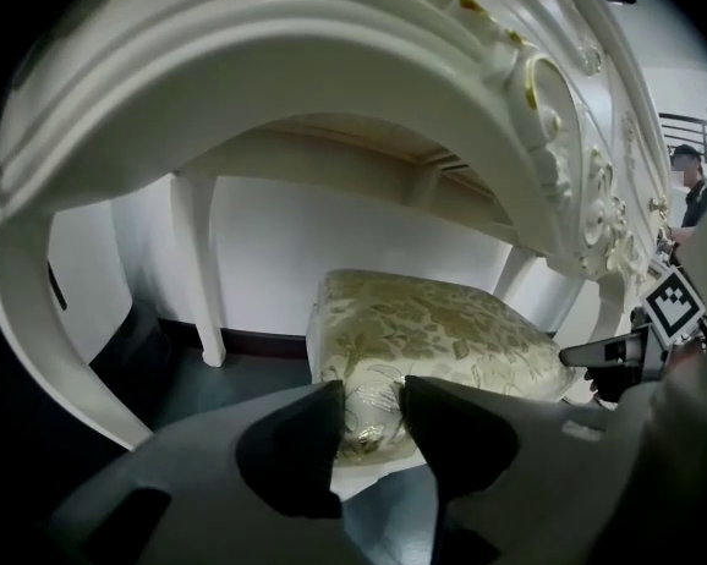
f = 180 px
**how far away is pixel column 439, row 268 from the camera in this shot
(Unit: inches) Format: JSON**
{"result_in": 21.0}

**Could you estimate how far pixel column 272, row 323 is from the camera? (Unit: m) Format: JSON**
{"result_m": 0.544}

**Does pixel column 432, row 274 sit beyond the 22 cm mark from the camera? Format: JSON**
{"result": true}

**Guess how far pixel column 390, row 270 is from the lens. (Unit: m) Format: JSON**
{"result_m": 0.520}

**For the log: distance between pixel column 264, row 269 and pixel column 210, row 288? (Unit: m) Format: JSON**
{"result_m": 0.147}

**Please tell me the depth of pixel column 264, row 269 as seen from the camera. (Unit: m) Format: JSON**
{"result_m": 0.472}

